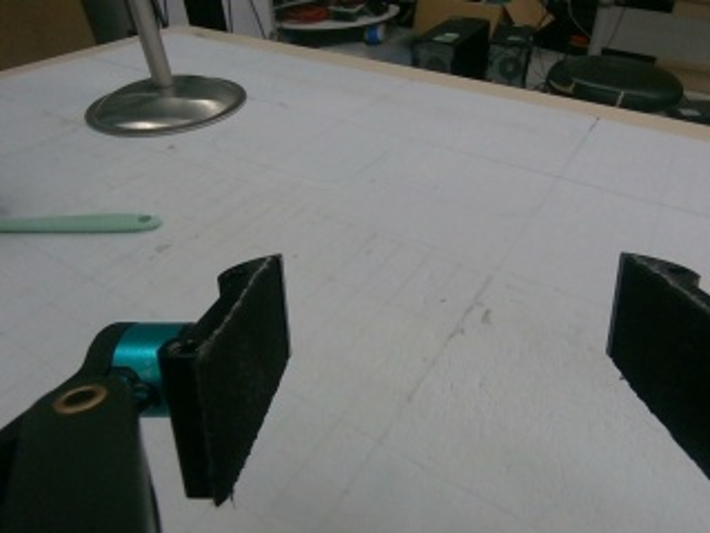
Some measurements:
**Is the green handle seen at (x=63, y=225) or is the spot at (x=245, y=398) the farther one from the camera?**
the green handle seen at (x=63, y=225)

**What's the camera depth reading for the spot at (x=382, y=334)? Measure in centimeters. Roughly is fine.**
24cm

**Find the distance between the spot at (x=708, y=98) and the camera. Measure in centimeters. Roughly is fine.**
187cm

**how far away is the spot at (x=387, y=32) from the camera in this shot
Measure in centimeters. Roughly is fine.**
309cm

**Tell me how far into the scene the spot at (x=562, y=81) sits, measured from the camera. Measure in centimeters. Roughly is fine.**
112cm

**In this picture, how far from the camera is the spot at (x=112, y=196)? Measure in centimeters. Roughly is fine.**
36cm

**How much is the distance from the spot at (x=382, y=334) to the spot at (x=562, y=81)? Measure in centimeters. Roughly is fine.**
111cm

**How far into the scene is the spot at (x=493, y=227), counting from the camera? Measure in centimeters. Roughly is fine.**
31cm

